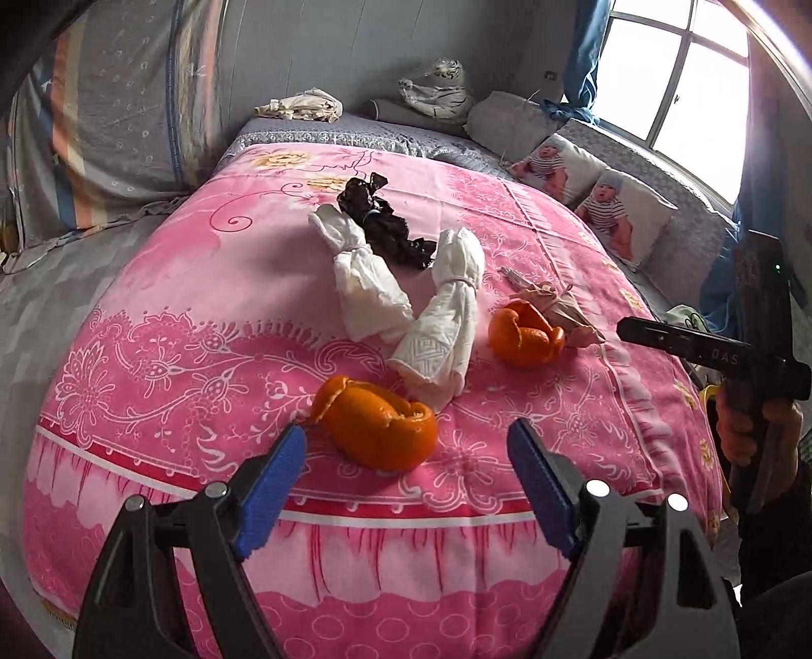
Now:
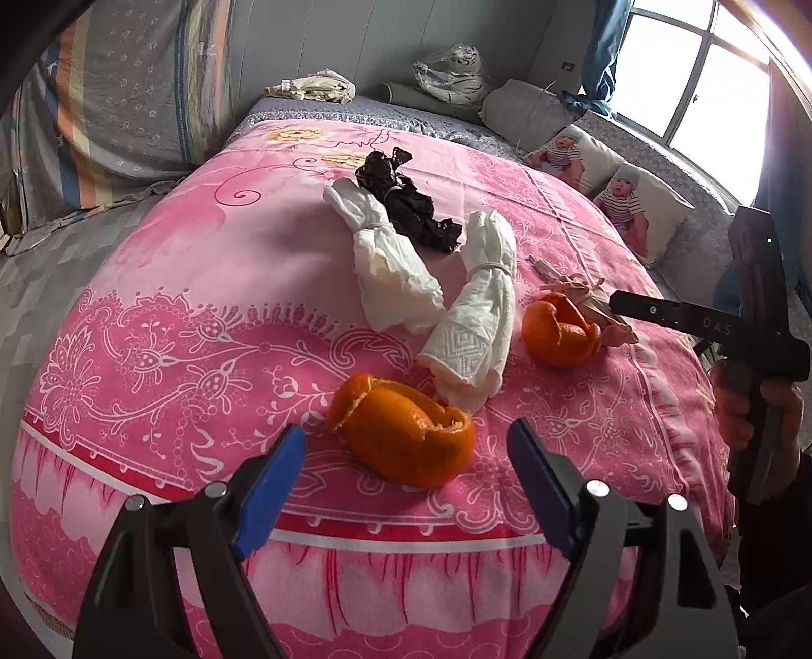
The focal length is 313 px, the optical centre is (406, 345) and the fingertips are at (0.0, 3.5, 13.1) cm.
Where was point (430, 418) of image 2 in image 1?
[396, 411]
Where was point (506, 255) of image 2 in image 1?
[470, 269]
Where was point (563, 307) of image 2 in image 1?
[527, 313]
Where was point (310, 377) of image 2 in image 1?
[298, 381]
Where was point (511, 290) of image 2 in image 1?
[473, 300]
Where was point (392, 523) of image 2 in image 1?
[367, 502]
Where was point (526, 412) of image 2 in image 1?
[491, 409]
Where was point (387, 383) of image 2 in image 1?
[361, 384]
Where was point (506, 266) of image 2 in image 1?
[470, 279]
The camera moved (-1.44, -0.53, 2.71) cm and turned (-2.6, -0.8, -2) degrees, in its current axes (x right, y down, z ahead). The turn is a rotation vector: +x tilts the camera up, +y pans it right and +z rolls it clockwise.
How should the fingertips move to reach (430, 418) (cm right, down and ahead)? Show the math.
Same point in image 1: (396, 411)
Lens distortion: small
With the camera's turn undone = (396, 411) rotated by (2.6, 0.8, 2) degrees = (398, 396)
Disparity in x = 398 - 430 = -32 px
Pixels from centre = 398 - 406 = -8 px
Depth = (focal length * move right - pixels from centre * move ahead) / disparity = (313 * (-1.44) - (-8) * 2.71) / (-32) = (-450.72 - (-21.68)) / (-32) = -429.04 / (-32) = 13.4 cm
Right of the camera = (x - centre x) * depth / focal length = (430 - 406) * 13.4 / 313 = 1.0 cm
Down from the camera = (y - centre y) * depth / focal length = (418 - 345) * 13.4 / 313 = 3.1 cm
From the fingertips = (right, down, depth) - fingertips = (1.0, 3.1, 13.4) - (0.0, 3.5, 13.1) = (1.0, -0.4, 0.3) cm
Between the fingers? yes
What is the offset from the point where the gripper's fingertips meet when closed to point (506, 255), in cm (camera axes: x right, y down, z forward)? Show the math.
Same point in image 1: (470, 269)
Lens distortion: too large to triangulate
Depth ≈ 20.7 cm
Right of the camera ≈ 7.1 cm
Down from the camera ≈ -6.3 cm
From the fingertips = (right, down, depth) - fingertips = (7.1, -6.3, 20.7) - (0.0, 3.5, 13.1) = (7.1, -9.8, 7.6) cm
Between the fingers? no
